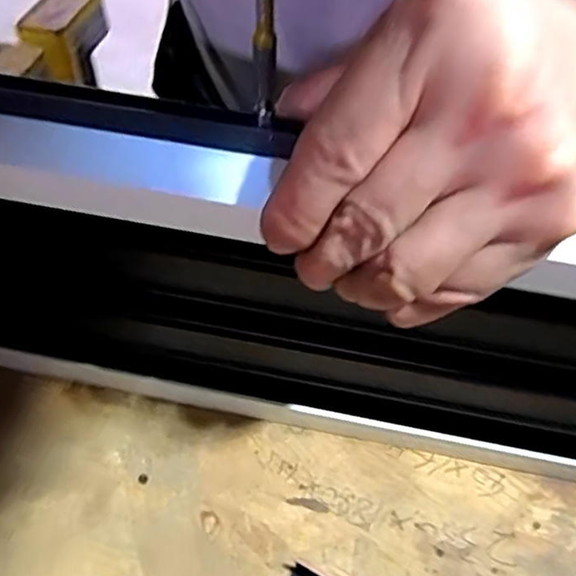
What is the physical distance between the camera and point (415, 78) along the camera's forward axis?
0.164 meters

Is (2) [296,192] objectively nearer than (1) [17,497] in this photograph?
Yes

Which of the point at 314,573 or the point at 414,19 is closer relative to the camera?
the point at 414,19

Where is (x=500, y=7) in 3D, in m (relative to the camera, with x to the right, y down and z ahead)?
(0.050, -0.066, 0.155)

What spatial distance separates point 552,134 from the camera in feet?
0.527

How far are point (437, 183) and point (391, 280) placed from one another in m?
0.030

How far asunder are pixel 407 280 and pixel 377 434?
0.148 meters

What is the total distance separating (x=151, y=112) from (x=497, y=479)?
21.6 cm

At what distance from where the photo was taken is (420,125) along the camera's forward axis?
16.9 centimetres

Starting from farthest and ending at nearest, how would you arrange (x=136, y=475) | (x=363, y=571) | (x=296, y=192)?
(x=136, y=475) → (x=363, y=571) → (x=296, y=192)

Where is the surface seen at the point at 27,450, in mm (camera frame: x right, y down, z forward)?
(-122, 77, 308)

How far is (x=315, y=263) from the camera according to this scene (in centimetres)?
19.7

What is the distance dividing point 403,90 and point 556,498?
0.211 metres

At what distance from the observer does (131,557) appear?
0.272m

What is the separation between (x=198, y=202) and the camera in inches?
8.87

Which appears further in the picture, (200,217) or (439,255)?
(200,217)

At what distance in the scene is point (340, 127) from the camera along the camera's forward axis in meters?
0.175

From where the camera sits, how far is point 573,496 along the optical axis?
28.7 cm

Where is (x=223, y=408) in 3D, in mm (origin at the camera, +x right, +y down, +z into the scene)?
(-31, 59, 315)

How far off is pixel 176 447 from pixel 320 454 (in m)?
0.069

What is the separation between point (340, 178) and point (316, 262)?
2.8 cm

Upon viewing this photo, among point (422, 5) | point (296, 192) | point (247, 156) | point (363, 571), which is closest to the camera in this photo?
point (422, 5)

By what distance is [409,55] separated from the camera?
6.41 inches
